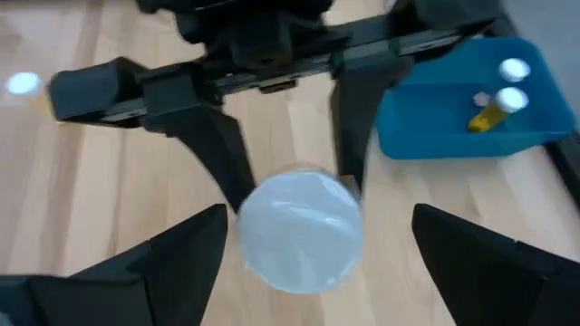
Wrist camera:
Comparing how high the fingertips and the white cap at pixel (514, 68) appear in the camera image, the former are lower.
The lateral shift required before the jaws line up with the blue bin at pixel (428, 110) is 161 mm right.
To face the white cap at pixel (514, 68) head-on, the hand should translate 231 mm right and 43 mm up.
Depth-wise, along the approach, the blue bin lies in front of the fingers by 271 mm.
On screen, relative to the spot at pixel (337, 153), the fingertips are lower.
